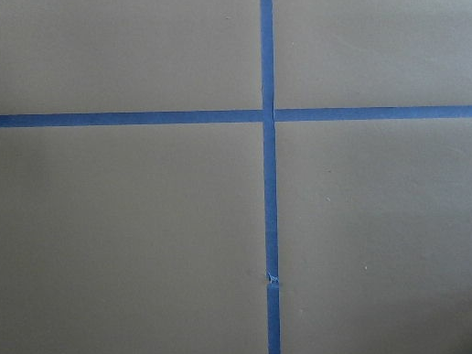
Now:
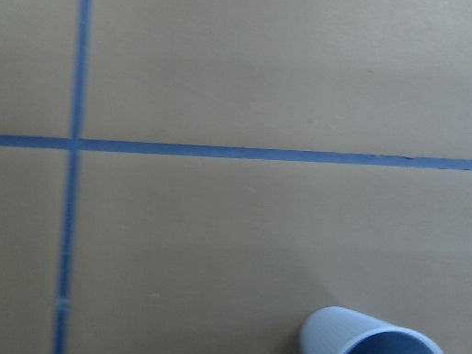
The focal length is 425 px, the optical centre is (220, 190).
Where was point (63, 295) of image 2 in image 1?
[273, 273]
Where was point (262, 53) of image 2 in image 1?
[456, 0]
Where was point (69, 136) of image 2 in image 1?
[262, 107]
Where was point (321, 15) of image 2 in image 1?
out of view
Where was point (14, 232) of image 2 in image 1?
[216, 212]
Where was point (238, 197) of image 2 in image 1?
[443, 158]
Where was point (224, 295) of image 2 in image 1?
[436, 263]
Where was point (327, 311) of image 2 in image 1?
out of view
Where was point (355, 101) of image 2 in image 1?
out of view
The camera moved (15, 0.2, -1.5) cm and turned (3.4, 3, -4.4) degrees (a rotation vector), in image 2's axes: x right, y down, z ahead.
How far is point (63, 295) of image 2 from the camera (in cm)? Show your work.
Same point in image 1: (273, 273)
Lens distortion: small
Corrected for the turn = (273, 273) rotated by (-3.4, -3, 4.4) degrees = (244, 302)
Shift in x = 244 - 63 = 181 px
Pixels from centre = 244 - 220 = 24 px
Depth = (focal length * move right - pixels from centre * move ahead) / shift = (425 * 15 - 24 * (-1.5)) / 181 = (6375 - (-36)) / 181 = 6411 / 181 = 35.4 cm
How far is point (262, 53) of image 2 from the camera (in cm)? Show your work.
Same point in image 1: (456, 0)
Lens distortion: small
Corrected for the turn = (456, 0) rotated by (-3.4, -3, 4.4) degrees = (435, 51)
Shift in x = 435 - 262 = 173 px
Pixels from centre = 435 - 220 = 215 px
Depth = (focal length * move right - pixels from centre * move ahead) / shift = (425 * 15 - 215 * (-1.5)) / 173 = (6375 - (-322.5)) / 173 = 6697.5 / 173 = 38.7 cm
